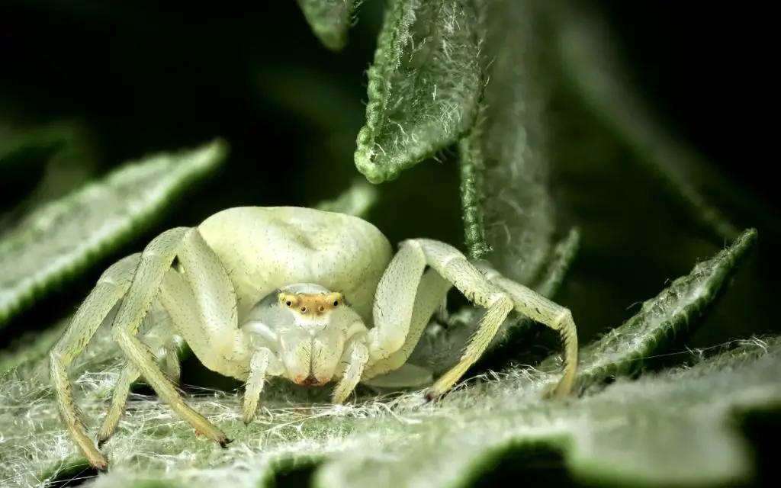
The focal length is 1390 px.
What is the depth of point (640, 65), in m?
0.055
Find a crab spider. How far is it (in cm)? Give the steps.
Pixel: (284, 313)
Endpoints: (65, 332), (564, 308)
Span in the image = sqrt((564 - 65)^2 + (332 - 308)^2) = 500 px
Real span ≈ 1.8 cm
Distance = focal length * real span / span in the image = 1390 * 1.8 / 500 = 5.0 cm
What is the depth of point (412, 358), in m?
0.050
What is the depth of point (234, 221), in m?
0.051
